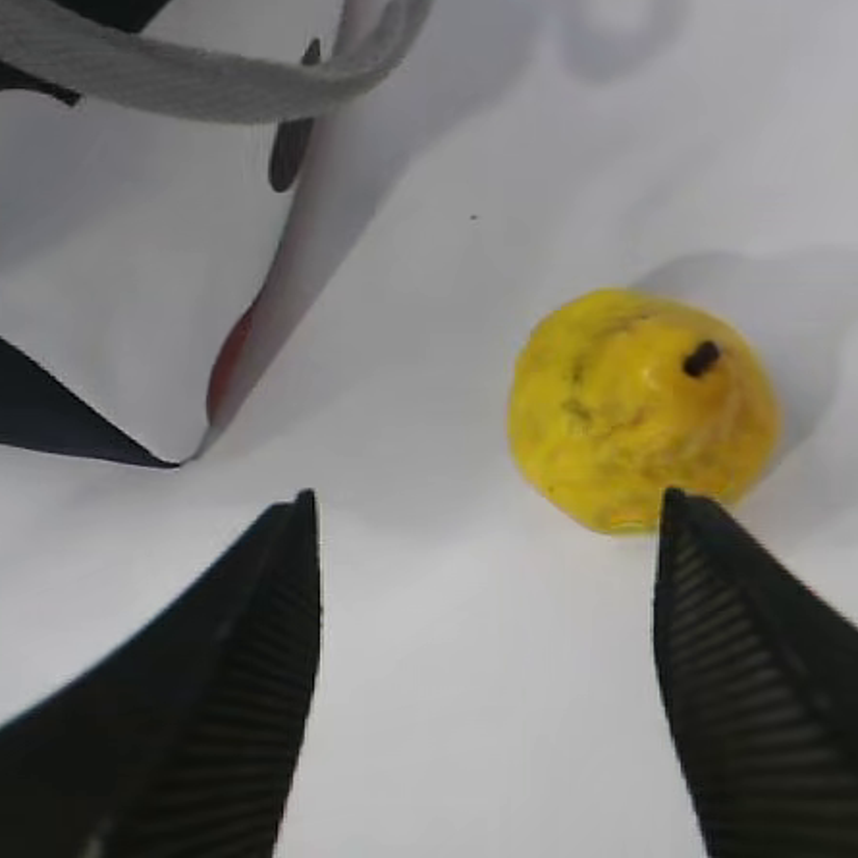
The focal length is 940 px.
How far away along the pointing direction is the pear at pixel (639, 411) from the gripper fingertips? Around 9.8 centimeters forward.
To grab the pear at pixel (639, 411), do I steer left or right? Right, as far as I can tell.
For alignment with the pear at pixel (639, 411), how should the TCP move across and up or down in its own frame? Move the gripper 3.9 centimeters right and 3.1 centimeters down.
